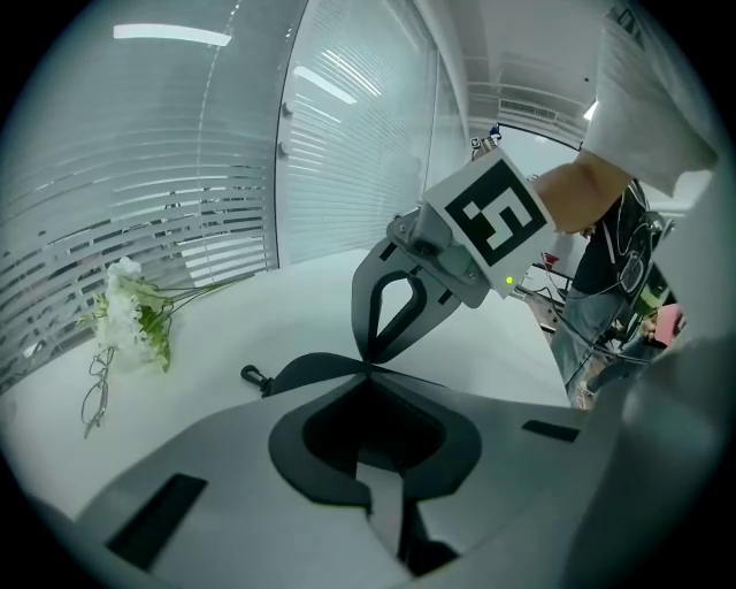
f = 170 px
closer to camera (the surface at (413, 283) vs the surface at (296, 236))	The surface at (413, 283).
deeper of the surface at (482, 192) and the surface at (469, 326)	The surface at (469, 326).
camera depth of the surface at (345, 169)	483 mm.
the surface at (413, 283) → the surface at (224, 188) length	379 mm.
